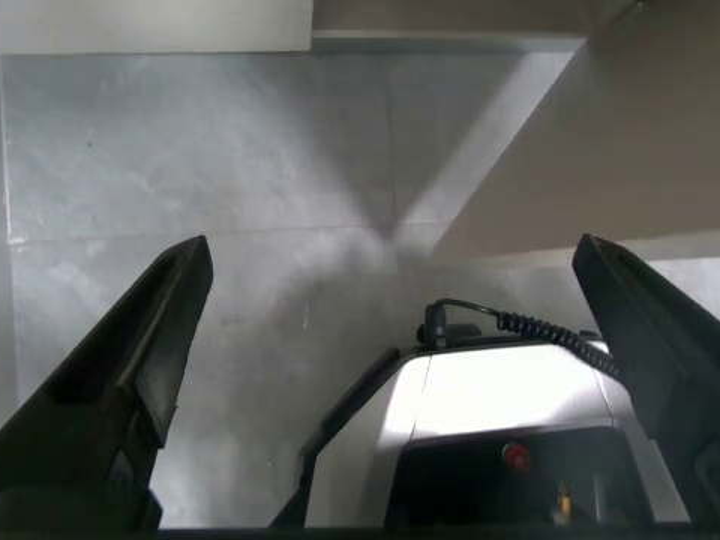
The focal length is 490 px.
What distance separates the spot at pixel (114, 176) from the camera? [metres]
0.697 m
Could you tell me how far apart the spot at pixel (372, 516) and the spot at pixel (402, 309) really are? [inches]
12.7 in
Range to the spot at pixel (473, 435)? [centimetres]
52.2 cm
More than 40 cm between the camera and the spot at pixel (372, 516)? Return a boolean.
true
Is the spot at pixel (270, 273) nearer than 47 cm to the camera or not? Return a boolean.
false
